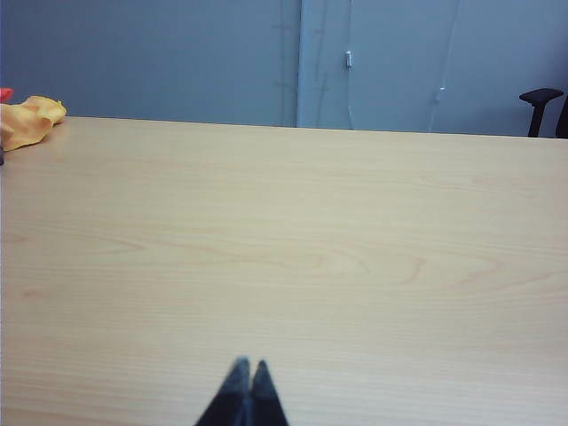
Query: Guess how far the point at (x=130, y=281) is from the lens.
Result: 34.8 cm.
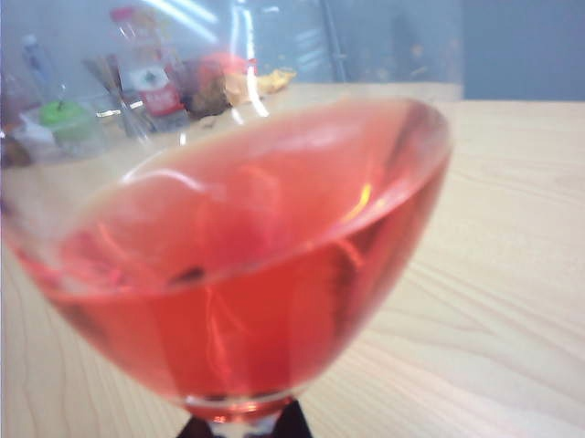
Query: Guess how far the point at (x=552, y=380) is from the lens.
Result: 18.7 cm.
